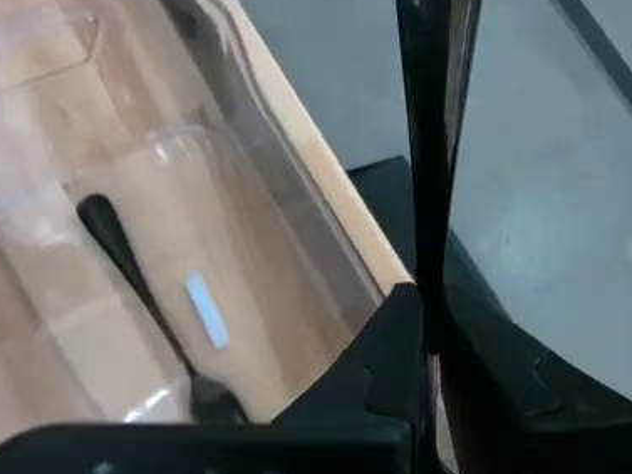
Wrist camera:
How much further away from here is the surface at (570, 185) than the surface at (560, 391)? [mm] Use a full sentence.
The surface at (570, 185) is more remote from the camera than the surface at (560, 391) by 1213 mm.
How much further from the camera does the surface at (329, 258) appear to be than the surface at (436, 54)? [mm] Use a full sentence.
The depth of the surface at (329, 258) exceeds that of the surface at (436, 54) by 208 mm.
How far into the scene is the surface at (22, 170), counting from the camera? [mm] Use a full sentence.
The surface at (22, 170) appears at a camera distance of 309 mm.
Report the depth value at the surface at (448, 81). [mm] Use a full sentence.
From the lens, the surface at (448, 81) is about 95 mm away.
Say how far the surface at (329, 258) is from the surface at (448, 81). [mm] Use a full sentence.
Going straight from the surface at (329, 258) to the surface at (448, 81) covers 211 mm.
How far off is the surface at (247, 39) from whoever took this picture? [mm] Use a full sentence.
Relative to the camera, the surface at (247, 39) sits at a depth of 323 mm.
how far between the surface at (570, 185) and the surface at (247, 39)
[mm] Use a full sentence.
Going straight from the surface at (570, 185) to the surface at (247, 39) covers 1163 mm.
